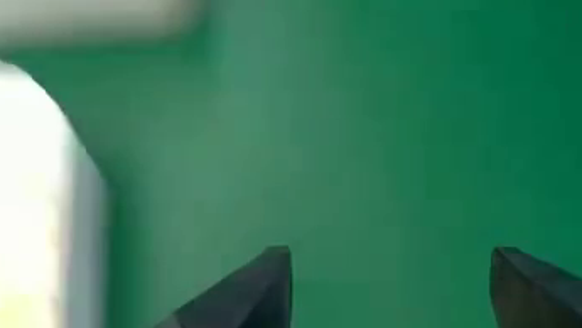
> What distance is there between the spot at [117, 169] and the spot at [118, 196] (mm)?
Approximately 14mm.
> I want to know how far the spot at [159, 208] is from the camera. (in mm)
Approximately 281mm.
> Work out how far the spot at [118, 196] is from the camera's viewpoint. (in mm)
Approximately 280mm.
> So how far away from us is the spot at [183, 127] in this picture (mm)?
Approximately 290mm.
